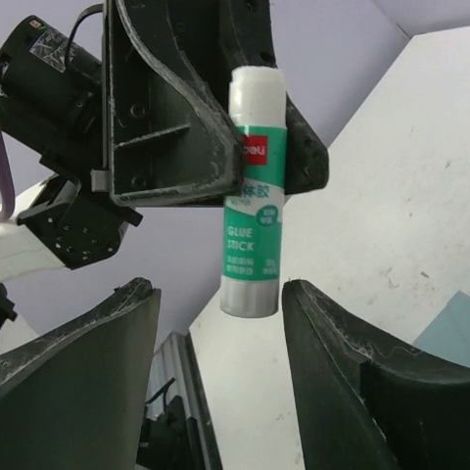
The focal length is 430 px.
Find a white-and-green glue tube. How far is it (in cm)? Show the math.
Pixel: (250, 284)
Opposite edges: (249, 317), (260, 67)
Apparent size = √((260 − 249)² + (317 − 67)²) = 250 px
True size ≈ 7.6 cm
Distance from the camera = focal length × true size ÷ apparent size = 430 × 7.6 ÷ 250 = 13.1 cm
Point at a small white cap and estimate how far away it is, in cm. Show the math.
Pixel: (258, 83)
Opposite edges: (256, 124), (259, 66)
Apparent size = √((259 − 256)² + (124 − 66)²) = 58 px
True size ≈ 1.7 cm
Distance from the camera = focal length × true size ÷ apparent size = 430 × 1.7 ÷ 58 = 12.6 cm
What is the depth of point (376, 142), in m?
0.68
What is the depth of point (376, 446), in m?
0.06
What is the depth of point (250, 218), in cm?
13.0
